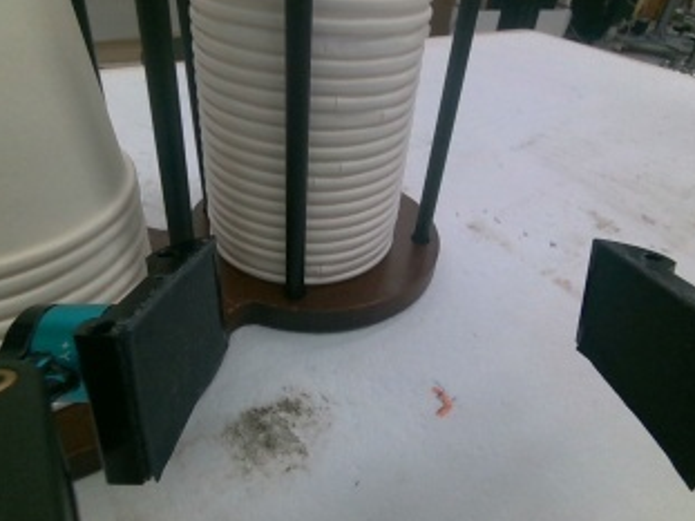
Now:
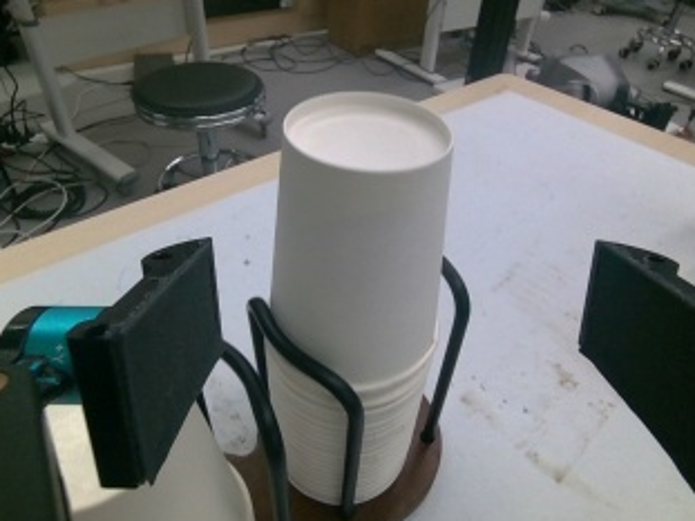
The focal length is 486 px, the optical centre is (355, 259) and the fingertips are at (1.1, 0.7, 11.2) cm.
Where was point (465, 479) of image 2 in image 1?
[470, 294]
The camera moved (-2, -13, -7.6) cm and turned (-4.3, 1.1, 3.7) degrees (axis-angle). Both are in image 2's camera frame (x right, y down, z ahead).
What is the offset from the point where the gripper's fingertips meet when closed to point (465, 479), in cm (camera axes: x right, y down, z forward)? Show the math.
In image 1: (470, 294)
Lens distortion: small
Without the rotation = (470, 294) rotated by (4.3, -1.1, -3.7) degrees = (461, 250)
Disparity in y = 250 − 479 = -229 px
Pixels from centre = 250 − 259 = -9 px
Depth = (focal length × move down − pixels from centre × move ahead) / disparity = (486 × (-13) − (-9) × (-7.6)) / (-229) = (-6318 − 68.4) / (-229) = -6386.4 / (-229) = 27.9 cm
Right of the camera = (x − centre x) × depth / focal length = (465 − 355) × 27.9 / 486 = 6.3 cm
Down from the camera = (y − centre y) × depth / focal length = (479 − 259) × 27.9 / 486 = 12.6 cm
Offset = (right, down, depth) − fingertips = (6.3, 12.6, 27.9) − (1.1, 0.7, 11.2) = (5.2, 11.9, 16.7) cm
Would the fingertips close on that exact spot? no
